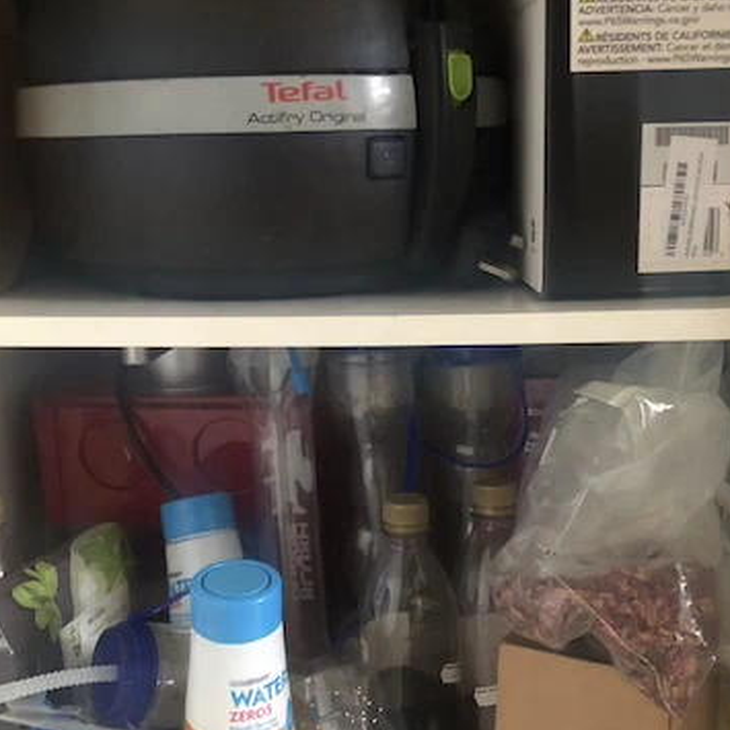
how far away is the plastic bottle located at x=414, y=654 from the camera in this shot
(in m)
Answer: 1.236 meters
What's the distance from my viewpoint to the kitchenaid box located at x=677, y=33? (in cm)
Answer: 105.6 centimeters
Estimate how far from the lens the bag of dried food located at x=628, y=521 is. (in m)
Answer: 1.137 meters
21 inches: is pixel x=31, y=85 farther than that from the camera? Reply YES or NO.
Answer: YES
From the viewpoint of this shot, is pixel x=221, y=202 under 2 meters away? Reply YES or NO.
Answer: YES
